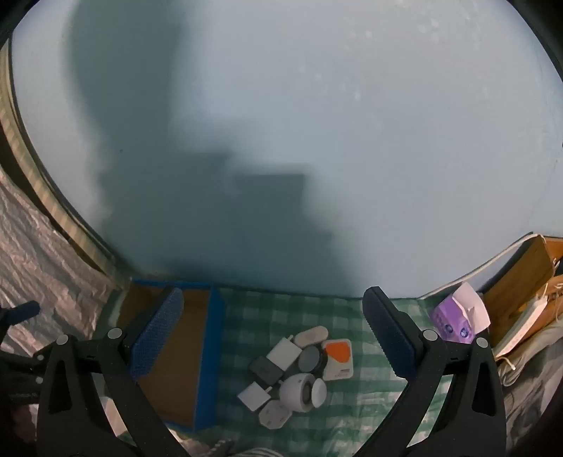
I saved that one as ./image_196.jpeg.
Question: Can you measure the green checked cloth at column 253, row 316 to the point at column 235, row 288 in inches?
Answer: 3.7

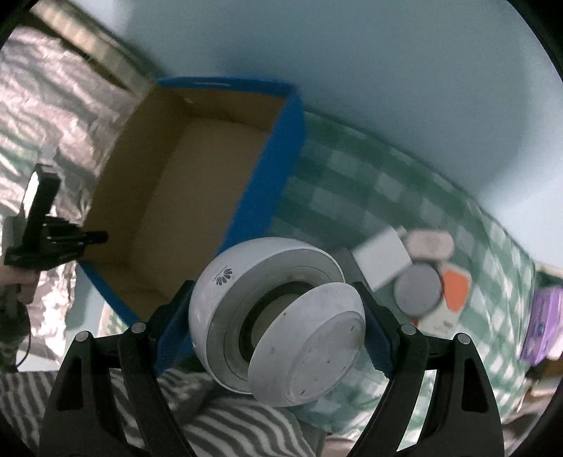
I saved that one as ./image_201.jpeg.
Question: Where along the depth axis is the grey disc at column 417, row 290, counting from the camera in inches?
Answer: 7.5

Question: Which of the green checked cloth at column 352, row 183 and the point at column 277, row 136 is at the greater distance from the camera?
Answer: green checked cloth at column 352, row 183

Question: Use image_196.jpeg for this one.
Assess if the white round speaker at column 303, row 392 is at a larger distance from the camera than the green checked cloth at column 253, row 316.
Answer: no

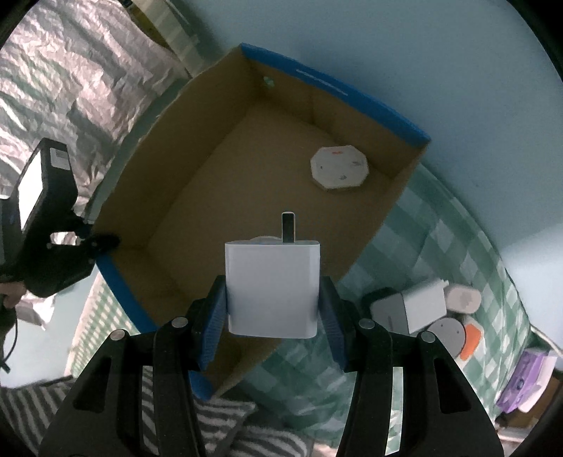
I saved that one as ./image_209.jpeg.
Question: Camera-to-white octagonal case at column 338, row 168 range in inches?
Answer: 9.4

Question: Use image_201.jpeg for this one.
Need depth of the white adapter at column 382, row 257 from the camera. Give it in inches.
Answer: 8.5

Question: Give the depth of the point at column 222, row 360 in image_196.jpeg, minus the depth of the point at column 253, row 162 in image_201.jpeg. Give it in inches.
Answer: 4.4

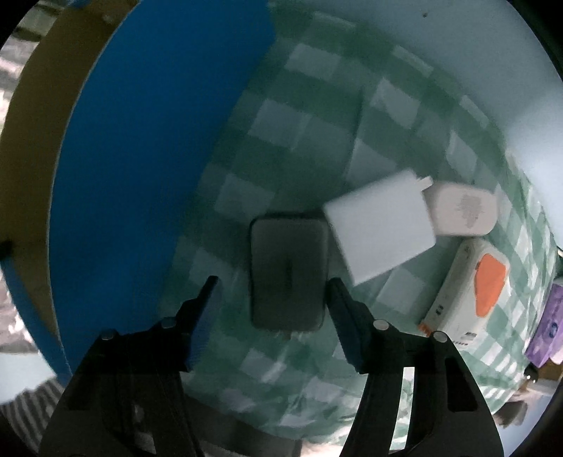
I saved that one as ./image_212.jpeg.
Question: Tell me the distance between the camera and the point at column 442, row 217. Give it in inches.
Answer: 4.1

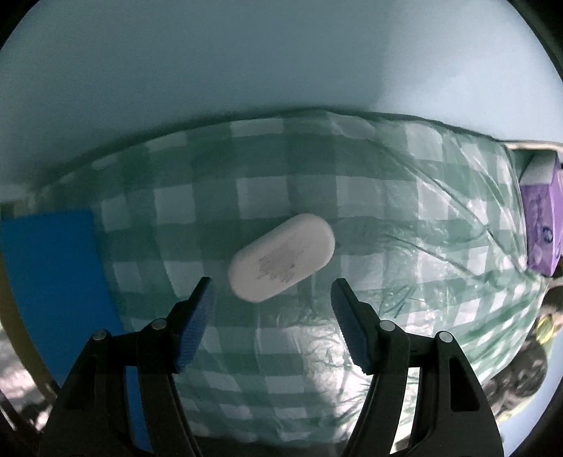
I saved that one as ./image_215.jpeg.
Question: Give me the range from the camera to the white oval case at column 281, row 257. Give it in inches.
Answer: 5.1

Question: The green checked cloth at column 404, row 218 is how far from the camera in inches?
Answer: 5.8

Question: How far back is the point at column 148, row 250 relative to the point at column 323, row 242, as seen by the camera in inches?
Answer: 1.4

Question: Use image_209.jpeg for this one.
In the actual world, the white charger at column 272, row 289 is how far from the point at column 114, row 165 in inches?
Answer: 19.8

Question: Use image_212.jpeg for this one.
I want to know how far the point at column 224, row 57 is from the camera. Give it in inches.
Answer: 3.5

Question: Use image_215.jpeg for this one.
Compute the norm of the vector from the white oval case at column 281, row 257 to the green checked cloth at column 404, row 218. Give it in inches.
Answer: 4.0

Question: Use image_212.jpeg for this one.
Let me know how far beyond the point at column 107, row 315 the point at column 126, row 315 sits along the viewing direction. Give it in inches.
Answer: 1.0

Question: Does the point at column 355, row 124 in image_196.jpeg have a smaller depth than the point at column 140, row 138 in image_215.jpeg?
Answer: no

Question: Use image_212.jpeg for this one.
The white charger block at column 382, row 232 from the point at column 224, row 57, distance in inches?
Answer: 5.1

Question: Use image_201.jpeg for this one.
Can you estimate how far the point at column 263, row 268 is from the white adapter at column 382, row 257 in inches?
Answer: 7.3

